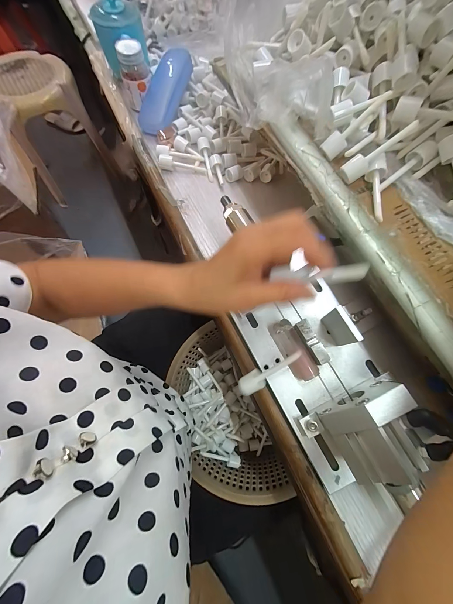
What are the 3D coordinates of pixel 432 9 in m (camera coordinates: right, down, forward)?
(0.207, -0.294, 0.243)

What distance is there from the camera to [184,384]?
506 mm

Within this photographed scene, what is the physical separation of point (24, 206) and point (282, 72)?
933mm

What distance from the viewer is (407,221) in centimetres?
24.8

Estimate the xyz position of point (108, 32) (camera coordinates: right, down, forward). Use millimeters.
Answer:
(-200, -460, 435)

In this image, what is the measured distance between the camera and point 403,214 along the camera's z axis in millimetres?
252

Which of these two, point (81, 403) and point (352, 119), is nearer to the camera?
point (81, 403)

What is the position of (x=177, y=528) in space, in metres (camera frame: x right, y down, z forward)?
(-0.033, 0.153, 0.165)

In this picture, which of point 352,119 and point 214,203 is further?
point 214,203

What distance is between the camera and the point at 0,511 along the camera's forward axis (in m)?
0.12

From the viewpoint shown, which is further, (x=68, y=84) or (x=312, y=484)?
(x=68, y=84)

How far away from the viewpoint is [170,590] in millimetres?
142

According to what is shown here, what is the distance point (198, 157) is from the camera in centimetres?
41.4

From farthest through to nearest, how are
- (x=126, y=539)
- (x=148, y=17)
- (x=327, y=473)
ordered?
1. (x=148, y=17)
2. (x=327, y=473)
3. (x=126, y=539)

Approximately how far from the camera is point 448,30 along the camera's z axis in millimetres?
238

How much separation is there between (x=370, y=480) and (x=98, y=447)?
0.23 meters

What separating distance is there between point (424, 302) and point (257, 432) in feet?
1.37

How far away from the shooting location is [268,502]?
38.6 centimetres

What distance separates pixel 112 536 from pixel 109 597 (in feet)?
0.09

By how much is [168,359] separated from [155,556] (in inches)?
13.78

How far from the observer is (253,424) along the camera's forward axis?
19.62 inches

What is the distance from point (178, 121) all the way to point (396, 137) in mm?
350

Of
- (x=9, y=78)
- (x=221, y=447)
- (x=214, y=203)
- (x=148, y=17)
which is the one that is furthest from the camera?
(x=9, y=78)
